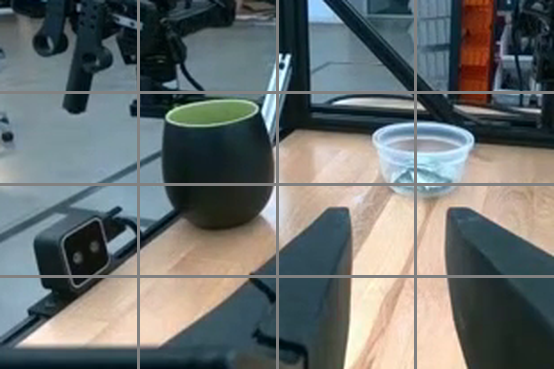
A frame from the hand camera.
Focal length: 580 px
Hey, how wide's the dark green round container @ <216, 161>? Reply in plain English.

Approximately 9.3 centimeters.

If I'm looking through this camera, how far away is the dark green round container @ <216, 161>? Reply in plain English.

48.7 centimeters from the camera.

